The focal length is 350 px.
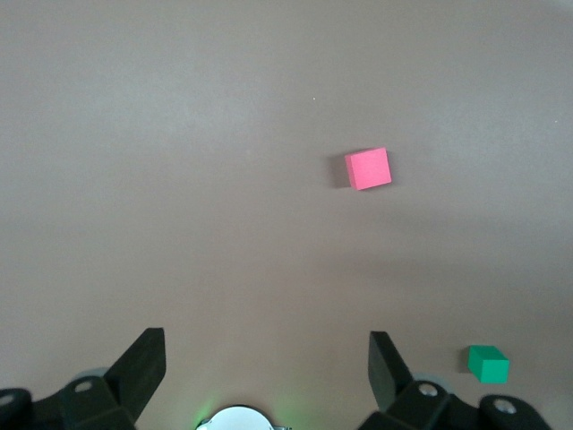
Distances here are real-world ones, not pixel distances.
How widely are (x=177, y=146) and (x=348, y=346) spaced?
51.1cm

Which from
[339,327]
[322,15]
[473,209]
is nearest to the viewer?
[322,15]

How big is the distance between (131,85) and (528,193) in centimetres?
75.0

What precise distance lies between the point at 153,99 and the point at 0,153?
30.7 centimetres

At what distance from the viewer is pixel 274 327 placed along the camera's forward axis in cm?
69.6

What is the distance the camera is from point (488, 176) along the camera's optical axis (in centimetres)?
63.3

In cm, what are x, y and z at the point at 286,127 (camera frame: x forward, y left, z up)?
(62.2, 0.4, 16.3)

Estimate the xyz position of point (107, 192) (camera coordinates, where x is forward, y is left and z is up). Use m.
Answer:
(0.649, 0.341, 0.050)

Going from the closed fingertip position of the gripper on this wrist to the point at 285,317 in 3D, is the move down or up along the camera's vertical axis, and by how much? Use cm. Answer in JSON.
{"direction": "down", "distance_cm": 13.4}

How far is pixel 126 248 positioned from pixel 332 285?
40.6 centimetres

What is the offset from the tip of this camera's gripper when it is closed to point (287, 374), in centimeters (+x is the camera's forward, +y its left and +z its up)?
(55.0, -0.7, -25.8)

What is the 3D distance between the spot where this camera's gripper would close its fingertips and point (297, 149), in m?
0.503

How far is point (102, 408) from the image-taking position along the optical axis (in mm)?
92

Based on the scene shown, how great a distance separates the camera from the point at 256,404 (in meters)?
0.730

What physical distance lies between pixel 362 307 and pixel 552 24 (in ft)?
1.949

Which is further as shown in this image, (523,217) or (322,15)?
(523,217)

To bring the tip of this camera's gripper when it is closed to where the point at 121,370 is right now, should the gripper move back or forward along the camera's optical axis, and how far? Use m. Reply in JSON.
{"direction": "back", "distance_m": 0.049}

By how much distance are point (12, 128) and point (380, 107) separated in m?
0.670

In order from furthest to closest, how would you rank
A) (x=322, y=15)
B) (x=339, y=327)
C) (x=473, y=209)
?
(x=339, y=327) → (x=473, y=209) → (x=322, y=15)

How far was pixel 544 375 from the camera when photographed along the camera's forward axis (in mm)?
706

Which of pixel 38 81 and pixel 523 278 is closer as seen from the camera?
pixel 38 81

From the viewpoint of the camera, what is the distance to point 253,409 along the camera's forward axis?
2.369ft

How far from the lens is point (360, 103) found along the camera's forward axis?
61.2 centimetres

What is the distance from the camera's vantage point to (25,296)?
2.266 feet

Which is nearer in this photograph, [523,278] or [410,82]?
[410,82]

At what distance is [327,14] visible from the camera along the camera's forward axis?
0.585 meters

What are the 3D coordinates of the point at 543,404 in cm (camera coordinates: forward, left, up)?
(71.8, -53.0, -38.6)
